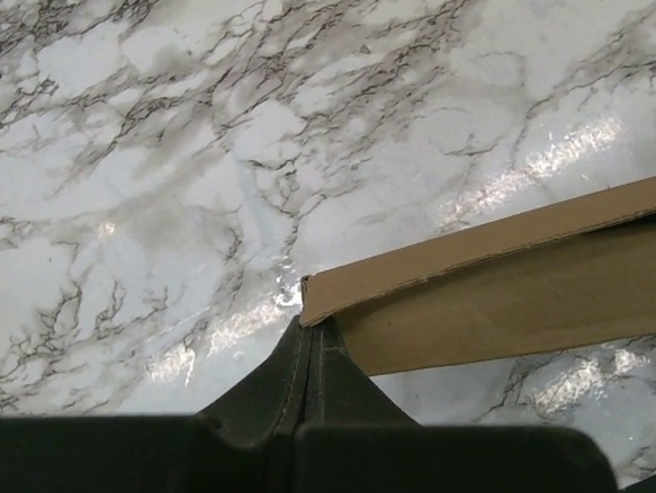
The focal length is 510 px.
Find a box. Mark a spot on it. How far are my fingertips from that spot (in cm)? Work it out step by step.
Where the fingertips would meet: at (316, 330), depth ~ 14.9 cm
Box: at (651, 256), depth ~ 14.6 cm
Forward = object depth - fingertip depth = 14.6 - 14.9 = -0.3 cm
Right of the fingertips ~ 9.6 cm
Down from the fingertips ~ -2.1 cm
Total distance = sqrt(forward**2 + right**2 + down**2) = sqrt((-0.3)**2 + 9.6**2 + (-2.1)**2) = 9.8 cm
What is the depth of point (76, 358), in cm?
30.3
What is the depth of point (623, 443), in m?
0.260
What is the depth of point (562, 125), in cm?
27.8
